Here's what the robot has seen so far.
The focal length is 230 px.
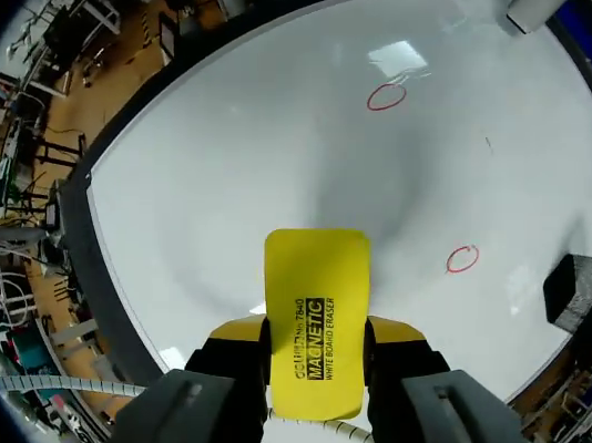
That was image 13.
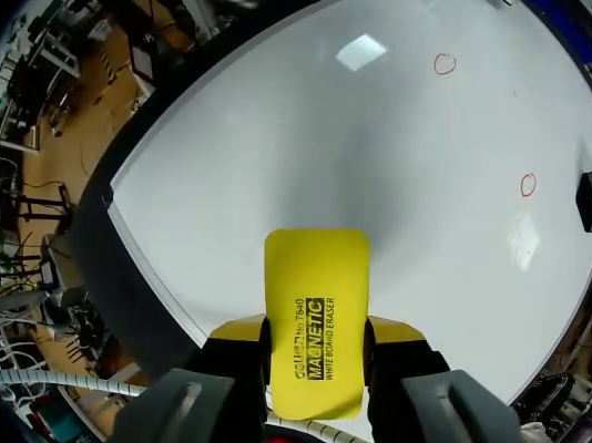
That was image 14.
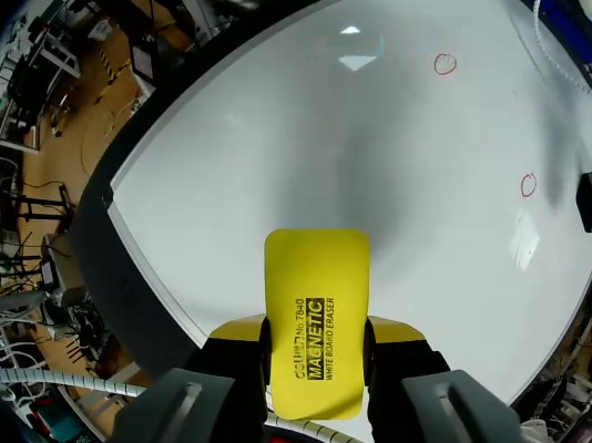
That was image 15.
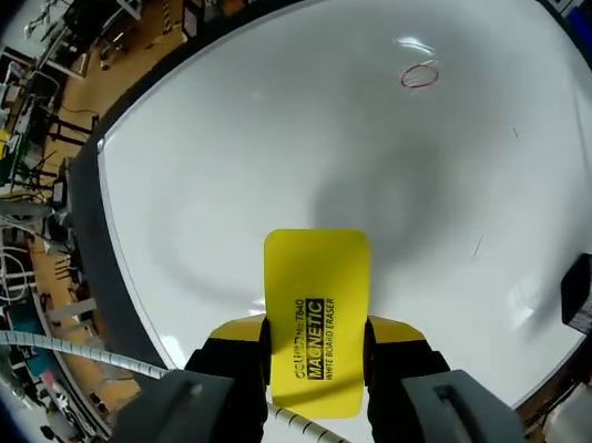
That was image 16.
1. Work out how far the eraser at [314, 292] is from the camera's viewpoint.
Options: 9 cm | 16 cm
9 cm
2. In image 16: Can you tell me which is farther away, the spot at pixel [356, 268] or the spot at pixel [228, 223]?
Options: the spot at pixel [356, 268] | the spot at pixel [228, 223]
the spot at pixel [228, 223]
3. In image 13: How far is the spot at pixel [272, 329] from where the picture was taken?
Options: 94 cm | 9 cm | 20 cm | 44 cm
9 cm
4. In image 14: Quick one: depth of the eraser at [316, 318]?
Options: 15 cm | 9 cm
9 cm
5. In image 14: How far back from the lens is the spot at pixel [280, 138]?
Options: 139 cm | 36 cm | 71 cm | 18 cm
18 cm
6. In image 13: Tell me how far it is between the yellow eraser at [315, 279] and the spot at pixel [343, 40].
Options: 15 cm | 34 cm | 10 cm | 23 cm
23 cm
